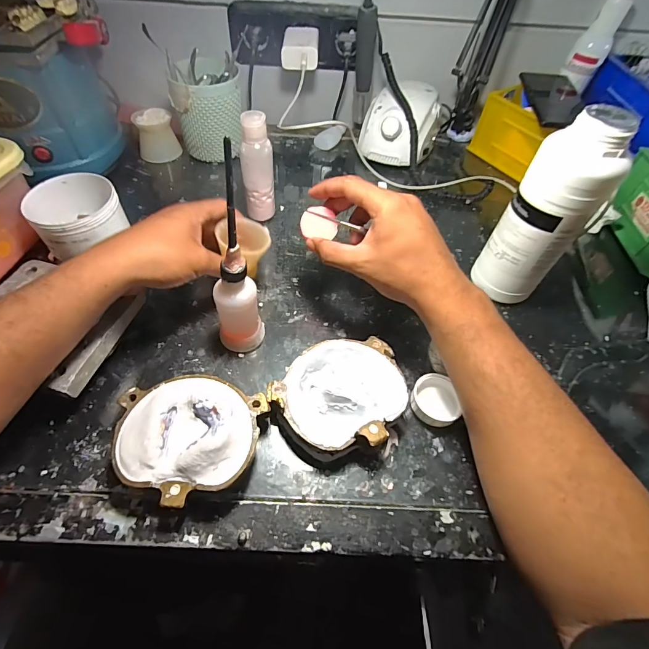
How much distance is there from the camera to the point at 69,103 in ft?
1.400

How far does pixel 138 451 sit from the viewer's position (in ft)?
0.869

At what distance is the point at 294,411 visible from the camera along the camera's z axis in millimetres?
297

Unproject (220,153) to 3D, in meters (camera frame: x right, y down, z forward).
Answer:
(-0.156, -0.255, 0.538)

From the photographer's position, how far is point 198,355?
35.4 cm

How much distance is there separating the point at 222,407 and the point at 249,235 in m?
0.183

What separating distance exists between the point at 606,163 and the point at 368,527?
33.3cm

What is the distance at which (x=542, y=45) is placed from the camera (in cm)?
58.1

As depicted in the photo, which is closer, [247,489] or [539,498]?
[539,498]

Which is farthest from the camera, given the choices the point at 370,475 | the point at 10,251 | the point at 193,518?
the point at 10,251

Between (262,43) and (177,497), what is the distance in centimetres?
64.2

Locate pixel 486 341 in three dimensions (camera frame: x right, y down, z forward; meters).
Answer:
(0.117, 0.013, 0.272)

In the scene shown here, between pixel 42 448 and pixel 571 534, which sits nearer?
pixel 571 534

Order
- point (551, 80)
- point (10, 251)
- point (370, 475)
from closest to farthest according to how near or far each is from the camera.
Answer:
point (370, 475), point (10, 251), point (551, 80)

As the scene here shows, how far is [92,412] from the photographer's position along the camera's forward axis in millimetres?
313

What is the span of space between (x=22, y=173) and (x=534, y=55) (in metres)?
0.737

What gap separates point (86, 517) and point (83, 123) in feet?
1.507

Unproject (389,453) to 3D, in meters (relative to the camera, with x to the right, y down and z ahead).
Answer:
(0.054, 0.109, 0.311)

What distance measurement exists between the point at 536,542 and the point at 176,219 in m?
0.361

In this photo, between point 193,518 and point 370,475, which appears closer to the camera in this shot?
point 193,518

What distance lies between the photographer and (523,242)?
35.8 centimetres

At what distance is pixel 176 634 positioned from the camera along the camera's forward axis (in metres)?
0.447

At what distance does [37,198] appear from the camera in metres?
0.384
